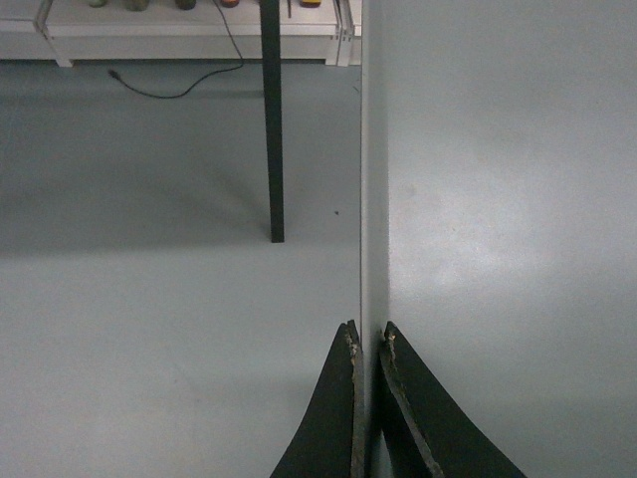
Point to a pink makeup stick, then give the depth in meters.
No pink makeup stick in view
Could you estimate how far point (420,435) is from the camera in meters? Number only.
0.067
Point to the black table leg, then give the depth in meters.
(274,119), 0.823 m
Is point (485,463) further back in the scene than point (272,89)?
No
